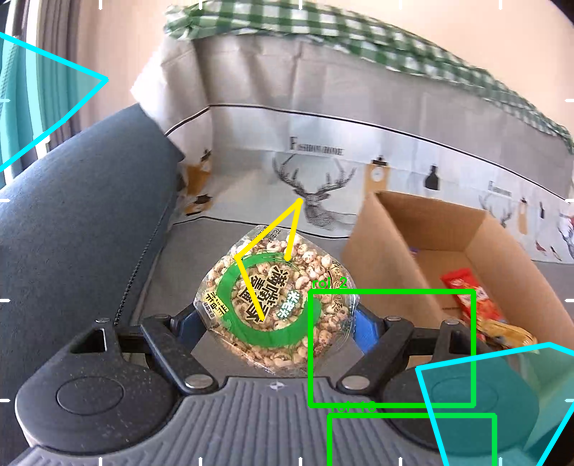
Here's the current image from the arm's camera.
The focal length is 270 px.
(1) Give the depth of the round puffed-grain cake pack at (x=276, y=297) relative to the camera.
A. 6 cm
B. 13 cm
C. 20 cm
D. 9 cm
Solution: B
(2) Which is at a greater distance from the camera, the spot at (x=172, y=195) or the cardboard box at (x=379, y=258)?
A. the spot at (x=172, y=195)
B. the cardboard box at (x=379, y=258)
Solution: A
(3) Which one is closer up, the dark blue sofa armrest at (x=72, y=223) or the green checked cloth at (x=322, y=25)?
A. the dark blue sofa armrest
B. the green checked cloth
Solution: A
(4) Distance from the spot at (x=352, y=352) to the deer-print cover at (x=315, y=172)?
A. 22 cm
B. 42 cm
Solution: B
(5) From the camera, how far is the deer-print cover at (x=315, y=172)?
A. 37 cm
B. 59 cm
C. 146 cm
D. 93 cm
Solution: B
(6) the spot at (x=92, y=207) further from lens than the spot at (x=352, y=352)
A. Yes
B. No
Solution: B
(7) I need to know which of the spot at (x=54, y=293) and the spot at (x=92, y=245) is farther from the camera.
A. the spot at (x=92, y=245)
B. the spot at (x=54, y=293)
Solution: A
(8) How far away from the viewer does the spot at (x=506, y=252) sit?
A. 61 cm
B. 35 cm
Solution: B
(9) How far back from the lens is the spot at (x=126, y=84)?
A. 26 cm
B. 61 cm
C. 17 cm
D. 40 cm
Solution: B
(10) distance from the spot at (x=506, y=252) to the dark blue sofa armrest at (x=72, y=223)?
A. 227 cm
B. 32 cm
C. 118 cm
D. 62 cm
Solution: D
